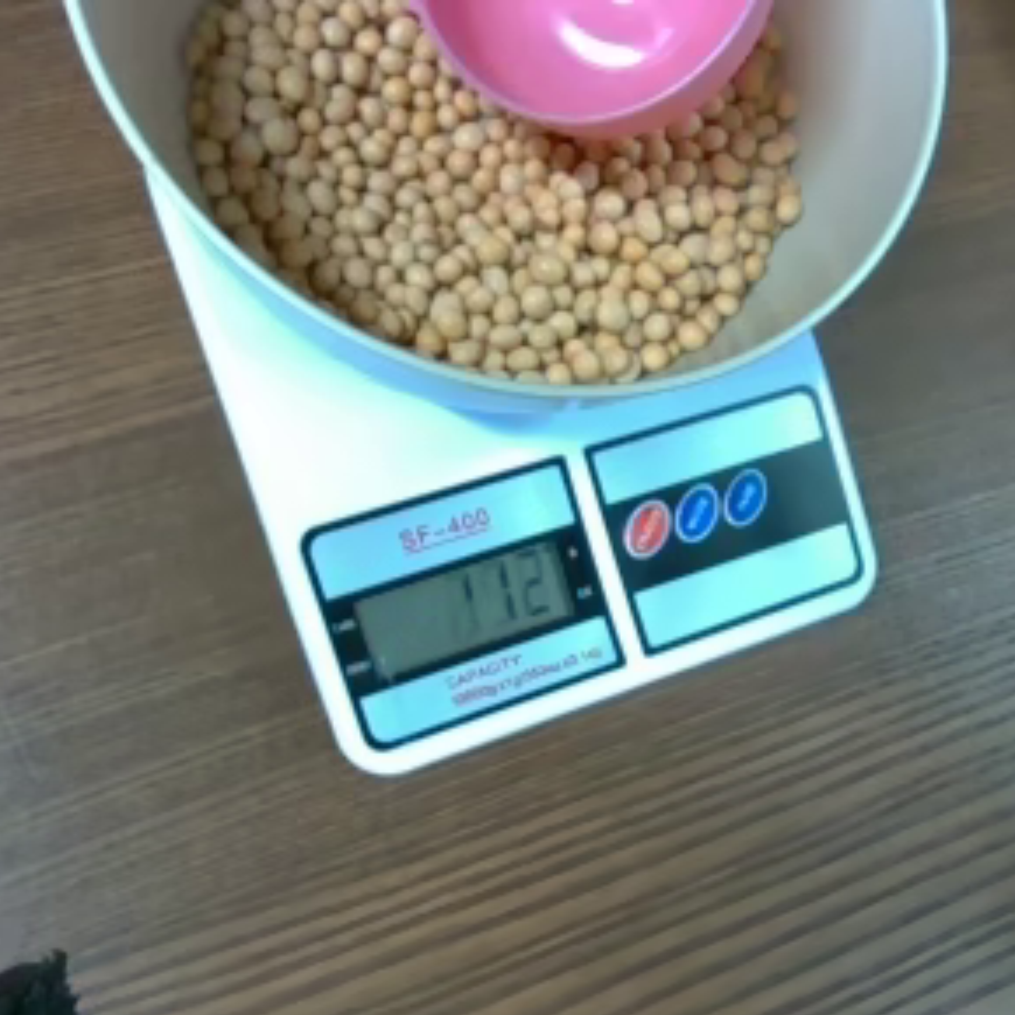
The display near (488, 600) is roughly 0.021 metres across.
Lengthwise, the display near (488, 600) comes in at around 0.051 metres.
